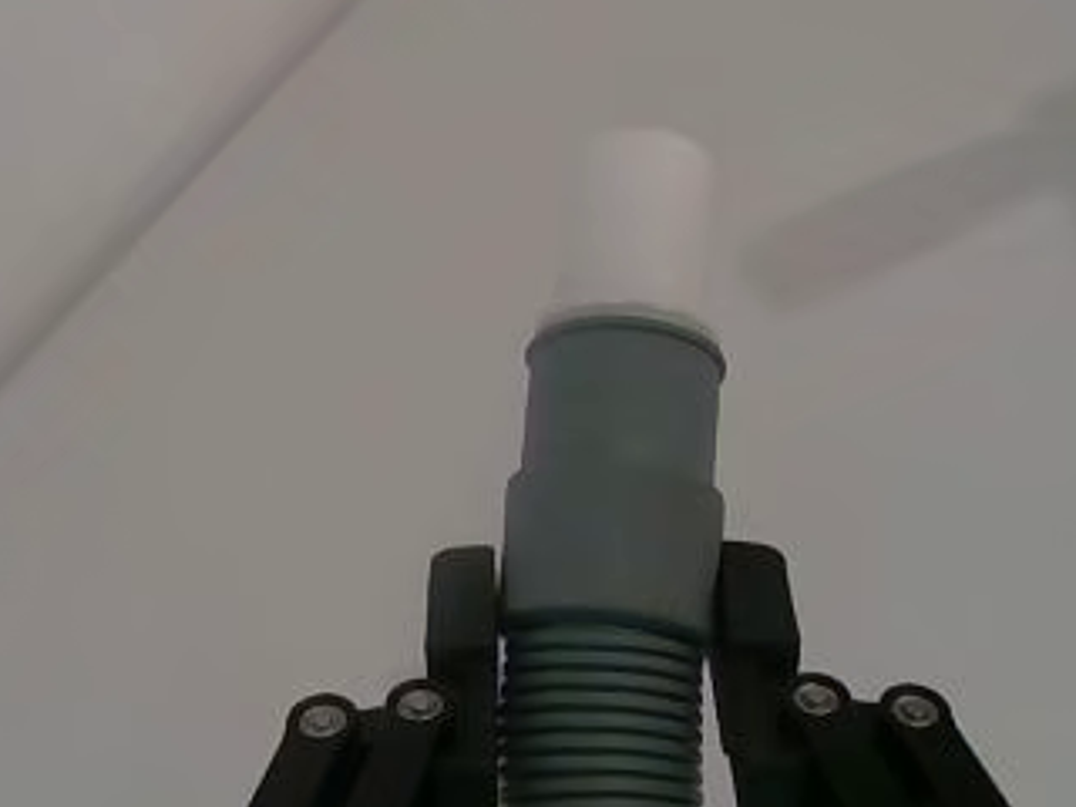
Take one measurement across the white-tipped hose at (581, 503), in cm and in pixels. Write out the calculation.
Physical size: about 2.7 cm
Endpoints: (506, 502), (721, 507)
Apparent size = sqrt((721 - 506)^2 + (507 - 502)^2) = 215 px
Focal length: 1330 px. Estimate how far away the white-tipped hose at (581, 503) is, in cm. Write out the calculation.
Depth = focal length * physical size / apparent size = 1330 * 2.7 / 215 = 16.7 cm
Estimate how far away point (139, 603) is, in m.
0.35
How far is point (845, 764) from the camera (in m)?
0.14
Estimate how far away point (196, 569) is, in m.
0.35
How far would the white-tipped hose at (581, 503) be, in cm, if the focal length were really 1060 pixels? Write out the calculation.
Depth = focal length * physical size / apparent size = 1060 * 2.7 / 215 = 13.3 cm
